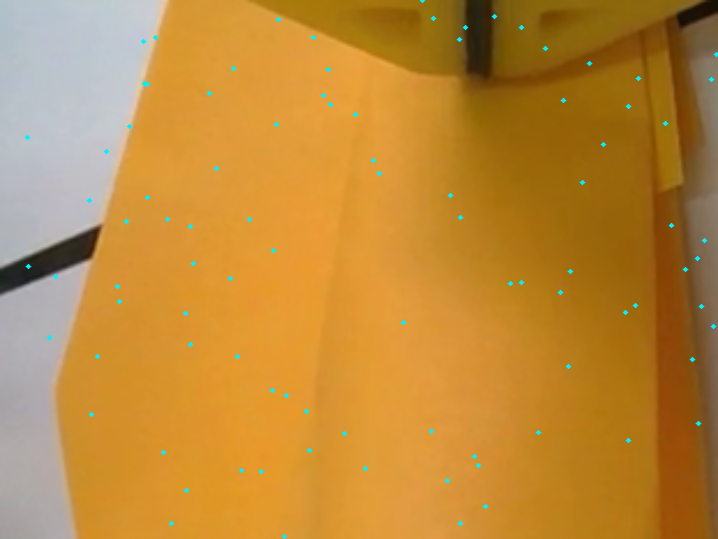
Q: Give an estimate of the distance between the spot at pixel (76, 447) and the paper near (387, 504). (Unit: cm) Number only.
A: 7.0
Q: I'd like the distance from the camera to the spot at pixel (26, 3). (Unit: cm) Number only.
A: 15.9
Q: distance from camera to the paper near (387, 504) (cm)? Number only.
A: 8.3
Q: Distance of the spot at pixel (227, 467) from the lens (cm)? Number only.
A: 12.0
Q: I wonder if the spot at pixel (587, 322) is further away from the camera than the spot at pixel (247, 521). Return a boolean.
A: False
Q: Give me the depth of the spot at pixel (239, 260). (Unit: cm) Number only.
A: 11.8
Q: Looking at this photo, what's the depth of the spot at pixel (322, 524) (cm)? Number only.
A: 9.2
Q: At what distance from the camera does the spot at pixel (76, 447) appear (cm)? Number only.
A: 14.0
